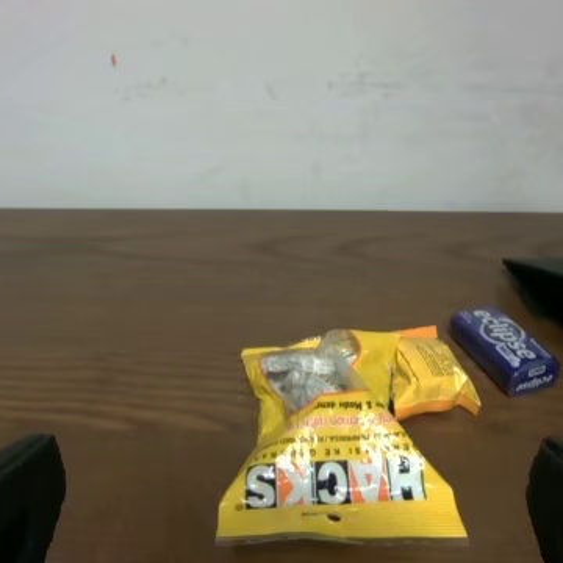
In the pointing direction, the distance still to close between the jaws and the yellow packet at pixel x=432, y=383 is 18.6 cm.
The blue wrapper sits 28.7 cm from the gripper's fingertips.
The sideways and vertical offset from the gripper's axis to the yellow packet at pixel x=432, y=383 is 8.8 cm right and 12.4 cm down.
